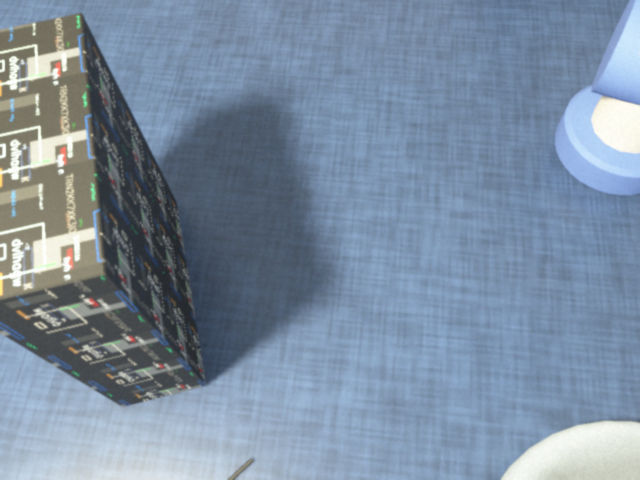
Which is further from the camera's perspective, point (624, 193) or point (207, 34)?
point (207, 34)

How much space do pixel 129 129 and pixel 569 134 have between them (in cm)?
35.1

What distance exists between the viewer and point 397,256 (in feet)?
1.617

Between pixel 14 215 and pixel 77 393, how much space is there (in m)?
0.220

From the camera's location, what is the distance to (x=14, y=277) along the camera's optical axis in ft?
0.867

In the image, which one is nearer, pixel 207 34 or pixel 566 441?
pixel 566 441

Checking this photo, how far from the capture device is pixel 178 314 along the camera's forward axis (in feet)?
1.341

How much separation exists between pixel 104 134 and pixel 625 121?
1.248 ft

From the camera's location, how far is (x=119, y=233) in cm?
30.4

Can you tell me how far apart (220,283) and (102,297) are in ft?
0.681

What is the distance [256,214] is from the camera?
1.694 feet

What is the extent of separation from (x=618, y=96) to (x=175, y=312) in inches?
13.83

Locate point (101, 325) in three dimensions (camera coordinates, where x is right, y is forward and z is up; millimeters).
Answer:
(-113, 309, -44)

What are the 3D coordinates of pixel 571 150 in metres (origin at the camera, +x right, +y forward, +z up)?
(0.211, 0.503, 0.075)

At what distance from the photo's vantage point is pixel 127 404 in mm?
443

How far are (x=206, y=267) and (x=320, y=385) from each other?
0.446 feet

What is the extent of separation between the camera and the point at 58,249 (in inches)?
10.61

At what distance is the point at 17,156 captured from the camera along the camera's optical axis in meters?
0.294

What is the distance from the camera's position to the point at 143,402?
44.8 centimetres

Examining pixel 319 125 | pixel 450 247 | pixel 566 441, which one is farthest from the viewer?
pixel 319 125

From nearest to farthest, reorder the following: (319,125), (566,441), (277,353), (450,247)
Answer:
1. (566,441)
2. (277,353)
3. (450,247)
4. (319,125)

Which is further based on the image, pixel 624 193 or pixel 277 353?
pixel 624 193

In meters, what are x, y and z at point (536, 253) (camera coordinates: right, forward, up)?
(0.176, 0.489, -0.011)
